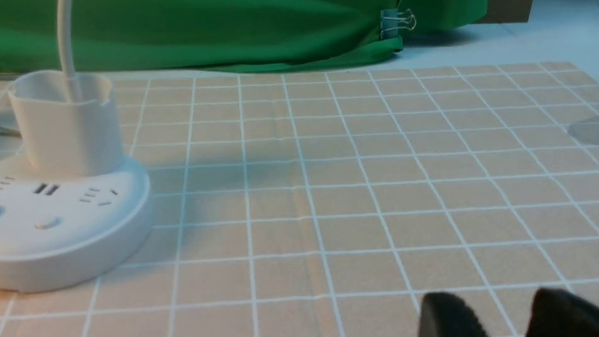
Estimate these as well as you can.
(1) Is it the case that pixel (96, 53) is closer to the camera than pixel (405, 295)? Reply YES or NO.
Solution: NO
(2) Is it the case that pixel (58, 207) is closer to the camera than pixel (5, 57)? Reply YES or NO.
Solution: YES
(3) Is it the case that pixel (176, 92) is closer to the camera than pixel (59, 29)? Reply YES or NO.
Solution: NO
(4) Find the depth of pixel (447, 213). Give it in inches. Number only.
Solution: 16.4
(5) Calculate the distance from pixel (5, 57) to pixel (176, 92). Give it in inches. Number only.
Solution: 7.1
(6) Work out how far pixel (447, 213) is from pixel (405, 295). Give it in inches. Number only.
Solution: 3.7
